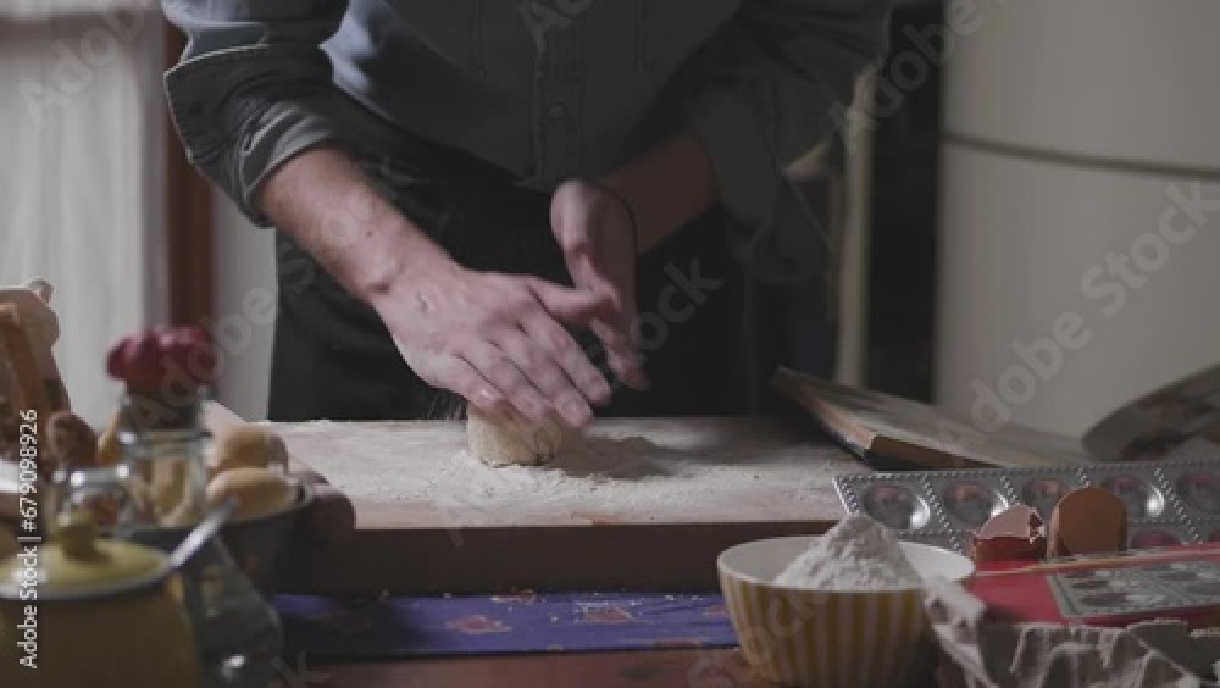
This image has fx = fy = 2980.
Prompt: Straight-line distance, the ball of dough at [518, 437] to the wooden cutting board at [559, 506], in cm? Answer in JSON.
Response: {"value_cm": 18}

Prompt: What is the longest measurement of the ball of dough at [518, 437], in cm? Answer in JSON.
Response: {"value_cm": 11}

